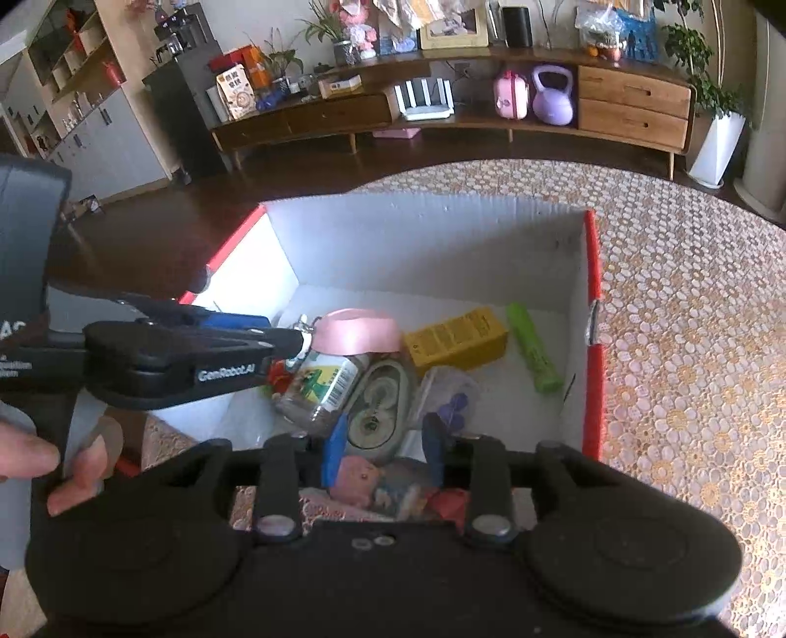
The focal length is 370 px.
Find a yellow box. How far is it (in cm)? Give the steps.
Pixel: (465, 342)
Edges: (413, 361), (505, 327)
Apparent size = √((505 - 413)² + (361 - 327)²) = 98 px
Actual size ≈ 7.0 cm
Distance = focal length × actual size / apparent size = 370 × 7.0 / 98 = 26.4 cm
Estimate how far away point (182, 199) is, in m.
2.045
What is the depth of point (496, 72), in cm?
136.2
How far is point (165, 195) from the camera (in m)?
2.230
